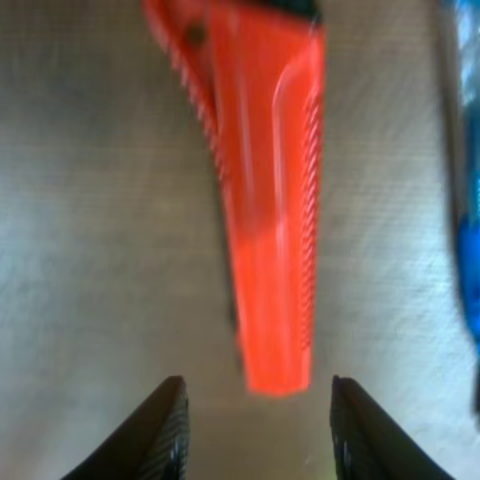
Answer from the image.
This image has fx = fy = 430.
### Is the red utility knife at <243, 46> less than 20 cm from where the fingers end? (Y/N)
Y

